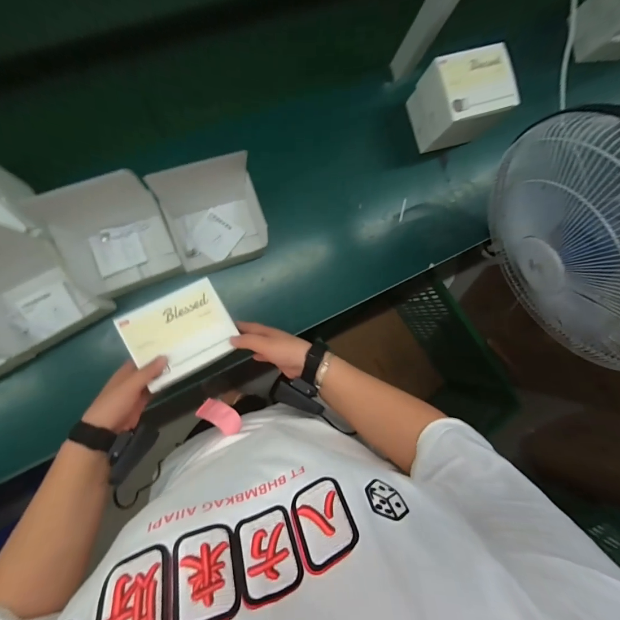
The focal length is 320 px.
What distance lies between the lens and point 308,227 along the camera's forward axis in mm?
740

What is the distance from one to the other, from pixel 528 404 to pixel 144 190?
1708 mm

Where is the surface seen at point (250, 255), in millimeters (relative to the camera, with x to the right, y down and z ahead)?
(-117, -108, 624)

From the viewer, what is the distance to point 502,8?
713 mm

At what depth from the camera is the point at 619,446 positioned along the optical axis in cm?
113.1

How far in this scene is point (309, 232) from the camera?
29.12 inches

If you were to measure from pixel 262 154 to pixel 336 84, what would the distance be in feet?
0.687

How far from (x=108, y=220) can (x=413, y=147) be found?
2.072 ft

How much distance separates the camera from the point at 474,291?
1390 millimetres

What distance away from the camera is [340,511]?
0.731ft

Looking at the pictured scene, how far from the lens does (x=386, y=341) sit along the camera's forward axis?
144.5 cm

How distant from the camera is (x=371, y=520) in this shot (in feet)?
0.712

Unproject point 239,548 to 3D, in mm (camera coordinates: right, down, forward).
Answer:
(-50, 166, 221)

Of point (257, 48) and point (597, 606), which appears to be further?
point (257, 48)

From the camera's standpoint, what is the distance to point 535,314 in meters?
0.626

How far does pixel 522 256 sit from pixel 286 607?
1.972 ft

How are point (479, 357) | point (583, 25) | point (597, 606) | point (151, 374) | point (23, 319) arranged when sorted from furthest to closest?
1. point (479, 357)
2. point (583, 25)
3. point (23, 319)
4. point (151, 374)
5. point (597, 606)

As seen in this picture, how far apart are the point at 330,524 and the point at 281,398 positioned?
0.785 ft

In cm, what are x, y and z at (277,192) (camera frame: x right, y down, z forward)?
(-7.4, -26.7, 71.8)

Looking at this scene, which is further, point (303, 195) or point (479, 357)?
point (479, 357)

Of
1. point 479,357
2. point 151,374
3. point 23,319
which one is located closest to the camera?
point 151,374

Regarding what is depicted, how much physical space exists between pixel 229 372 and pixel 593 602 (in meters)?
1.219

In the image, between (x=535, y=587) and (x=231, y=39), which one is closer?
(x=535, y=587)
